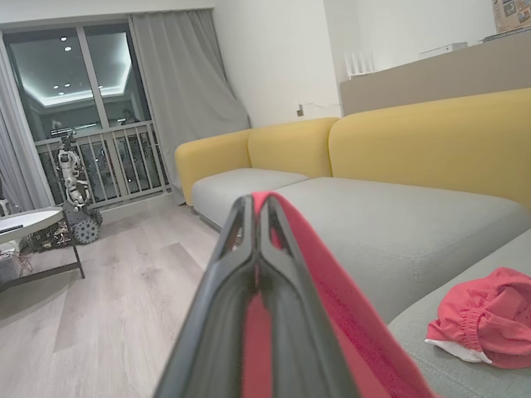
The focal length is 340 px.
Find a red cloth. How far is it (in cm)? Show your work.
Pixel: (495, 319)
Endpoints: (487, 356), (520, 272)
Size in the image = sqrt((520 - 487)^2 + (356 - 272)^2) = 90 px
Physical size ≈ 13.2 cm
Depth = focal length * physical size / size in the image = 340 * 13.2 / 90 = 49.9 cm
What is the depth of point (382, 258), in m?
0.961
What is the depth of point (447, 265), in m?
0.861
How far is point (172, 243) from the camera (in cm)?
248.5
